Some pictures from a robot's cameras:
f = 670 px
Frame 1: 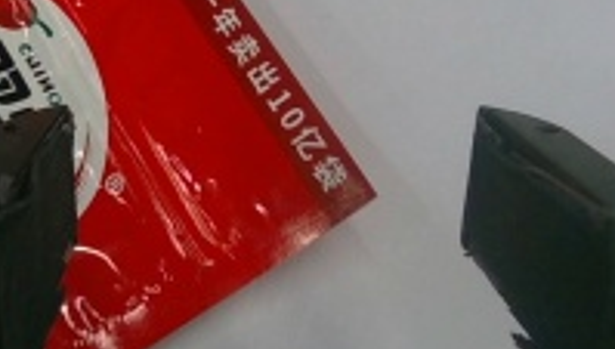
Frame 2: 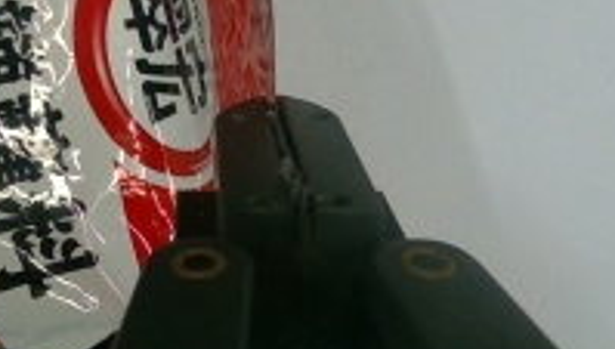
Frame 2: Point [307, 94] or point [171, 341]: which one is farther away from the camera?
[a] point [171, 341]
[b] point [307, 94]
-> [b]
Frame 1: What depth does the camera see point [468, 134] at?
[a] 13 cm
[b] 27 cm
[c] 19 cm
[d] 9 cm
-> [c]
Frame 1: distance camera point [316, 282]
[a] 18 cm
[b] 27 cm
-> [a]
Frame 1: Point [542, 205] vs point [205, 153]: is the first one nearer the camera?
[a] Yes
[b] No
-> [a]
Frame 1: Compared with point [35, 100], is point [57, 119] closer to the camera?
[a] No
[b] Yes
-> [b]
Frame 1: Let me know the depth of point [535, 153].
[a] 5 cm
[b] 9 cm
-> [b]
